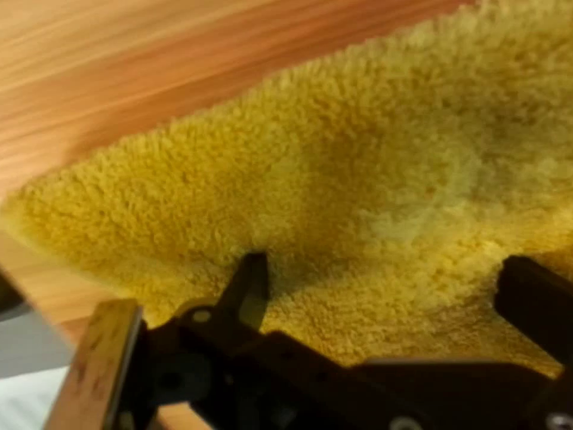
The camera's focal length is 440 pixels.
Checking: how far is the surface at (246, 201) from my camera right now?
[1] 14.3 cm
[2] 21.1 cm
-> 1
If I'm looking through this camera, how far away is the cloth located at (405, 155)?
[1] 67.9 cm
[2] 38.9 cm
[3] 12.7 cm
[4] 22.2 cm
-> 3
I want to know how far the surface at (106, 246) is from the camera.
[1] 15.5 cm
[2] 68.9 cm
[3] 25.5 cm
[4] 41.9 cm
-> 1
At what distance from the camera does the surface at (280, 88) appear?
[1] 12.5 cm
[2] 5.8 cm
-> 1
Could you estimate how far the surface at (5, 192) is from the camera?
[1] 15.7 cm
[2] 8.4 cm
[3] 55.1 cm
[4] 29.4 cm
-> 1
